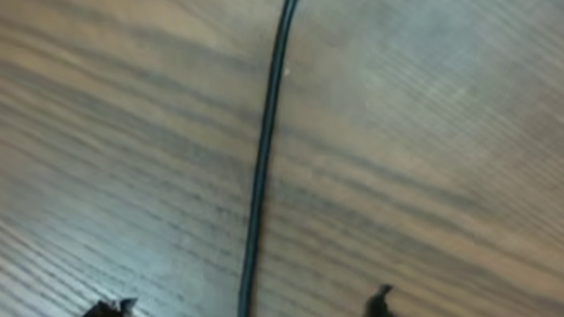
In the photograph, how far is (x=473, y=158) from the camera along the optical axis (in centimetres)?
22.7

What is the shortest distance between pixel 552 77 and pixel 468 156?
0.147 ft

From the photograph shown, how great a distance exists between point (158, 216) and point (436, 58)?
132 mm

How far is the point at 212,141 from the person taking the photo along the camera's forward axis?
0.748ft

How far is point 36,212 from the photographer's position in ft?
0.772

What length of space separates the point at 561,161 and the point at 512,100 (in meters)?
0.032

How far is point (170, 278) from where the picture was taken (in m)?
0.239

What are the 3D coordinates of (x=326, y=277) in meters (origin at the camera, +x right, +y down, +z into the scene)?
(0.018, 0.050, 0.236)

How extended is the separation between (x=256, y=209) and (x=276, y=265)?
2.6 centimetres

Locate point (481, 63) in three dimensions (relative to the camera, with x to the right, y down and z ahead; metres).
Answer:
(0.079, -0.038, 0.220)

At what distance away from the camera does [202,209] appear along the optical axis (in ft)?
0.764

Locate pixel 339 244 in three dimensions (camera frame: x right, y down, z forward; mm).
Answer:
(24, 36, 234)

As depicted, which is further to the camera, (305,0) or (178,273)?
(178,273)

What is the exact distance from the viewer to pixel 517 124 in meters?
0.224

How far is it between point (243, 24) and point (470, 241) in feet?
0.422

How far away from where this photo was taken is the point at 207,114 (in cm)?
22.6

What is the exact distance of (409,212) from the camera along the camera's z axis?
23.1 cm

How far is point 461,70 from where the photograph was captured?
221 millimetres

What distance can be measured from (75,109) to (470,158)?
16.4 centimetres
